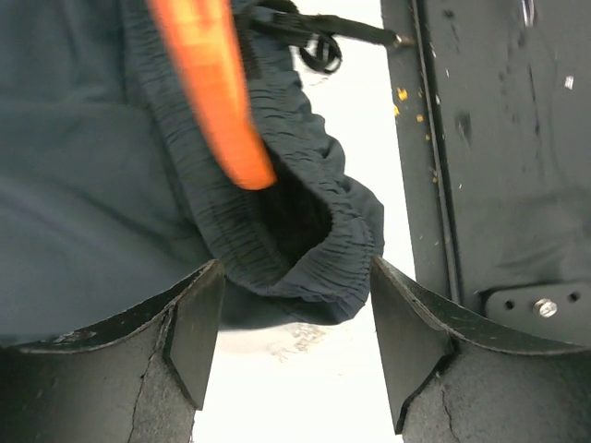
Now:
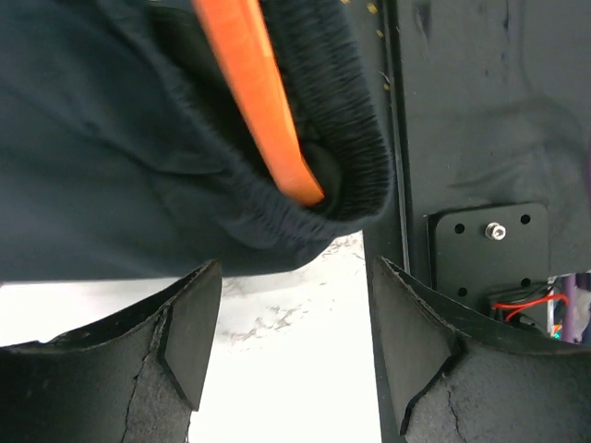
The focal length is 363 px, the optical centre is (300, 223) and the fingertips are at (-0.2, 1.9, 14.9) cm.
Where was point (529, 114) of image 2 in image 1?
[567, 203]
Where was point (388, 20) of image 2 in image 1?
[434, 127]
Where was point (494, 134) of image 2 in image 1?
[535, 220]
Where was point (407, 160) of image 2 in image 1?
[457, 242]
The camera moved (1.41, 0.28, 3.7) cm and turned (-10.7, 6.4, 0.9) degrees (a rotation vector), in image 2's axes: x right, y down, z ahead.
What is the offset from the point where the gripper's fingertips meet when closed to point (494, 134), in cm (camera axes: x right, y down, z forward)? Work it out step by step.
Match in image 1: (535, 220)
Lens distortion: small, but the parallax is too slight for a reliable depth
Depth by eye ≈ 20.8 cm
Right of the camera = (x - centre x) · depth / focal length = (494 - 300) · 20.8 / 363 = 11.1 cm
Down from the camera = (y - centre y) · depth / focal length = (134 - 223) · 20.8 / 363 = -5.1 cm
From the fingertips = (right, down, depth) - fingertips = (11.1, -5.1, 20.8) - (-0.2, 1.9, 14.9) = (11.3, -7.0, 5.9) cm
Would closing now pinch that exact spot? no
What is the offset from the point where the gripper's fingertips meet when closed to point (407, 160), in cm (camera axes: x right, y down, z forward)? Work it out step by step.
Match in image 1: (457, 242)
Lens distortion: small, but the parallax is too slight for a reliable depth
Depth by eye ≈ 21.2 cm
Right of the camera = (x - centre x) · depth / focal length = (407 - 300) · 21.2 / 363 = 6.2 cm
Down from the camera = (y - centre y) · depth / focal length = (160 - 223) · 21.2 / 363 = -3.7 cm
From the fingertips = (right, down, depth) - fingertips = (6.2, -3.7, 21.2) - (-0.2, 1.9, 14.9) = (6.4, -5.6, 6.3) cm
Would closing now pinch that exact spot? no
